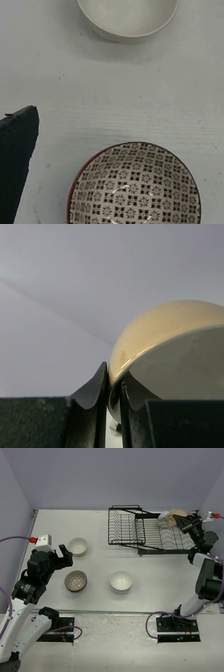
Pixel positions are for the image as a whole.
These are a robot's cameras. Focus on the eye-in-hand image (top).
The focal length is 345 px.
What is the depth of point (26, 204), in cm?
34.1
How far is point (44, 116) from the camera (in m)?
0.37
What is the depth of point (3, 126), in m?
0.12
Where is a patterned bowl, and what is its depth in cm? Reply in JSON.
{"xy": [135, 210], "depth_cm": 34.3}
